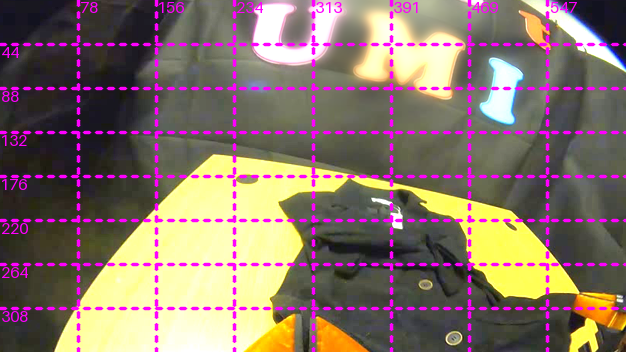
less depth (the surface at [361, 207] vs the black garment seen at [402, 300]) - the black garment seen at [402, 300]
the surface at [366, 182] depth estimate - 67.7 cm
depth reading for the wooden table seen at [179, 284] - 23.6 cm
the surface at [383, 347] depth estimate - 18.8 cm
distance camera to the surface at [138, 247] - 27.6 cm
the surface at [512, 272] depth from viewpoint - 34.7 cm
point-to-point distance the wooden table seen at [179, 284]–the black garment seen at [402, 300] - 28.3 cm
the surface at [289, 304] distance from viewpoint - 22.4 cm
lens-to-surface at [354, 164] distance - 85.9 cm
